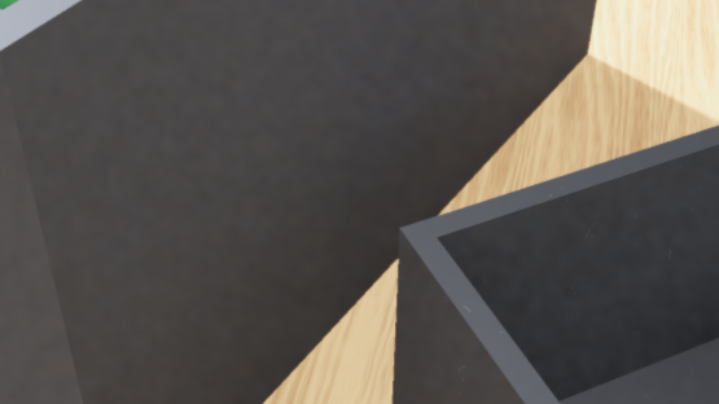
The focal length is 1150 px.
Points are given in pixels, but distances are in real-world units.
Q1. Pixel x=622, y=115 to pixel x=682, y=123, how far?
A1. Taking depth into account, pixel x=622, y=115 and pixel x=682, y=123 are 0.031 m apart.

Q2. Could you estimate how far pixel x=382, y=228 is from the camera?
A2. Pixel x=382, y=228 is at a depth of 0.498 m.

Q3. Need the closer of pixel x=109, y=1 and pixel x=682, y=123 to the camera.
A3. Comparing how far pixel x=109, y=1 and pixel x=682, y=123 are from the camera, the nearer is pixel x=109, y=1.

Q4. Pixel x=622, y=115 farther than pixel x=644, y=316 by?
A4. The depth offset of pixel x=622, y=115 relative to pixel x=644, y=316 is 0.154 m.

Q5. does the camera sit more than 0.9 m from pixel x=404, y=285
(yes/no)
A5. No.

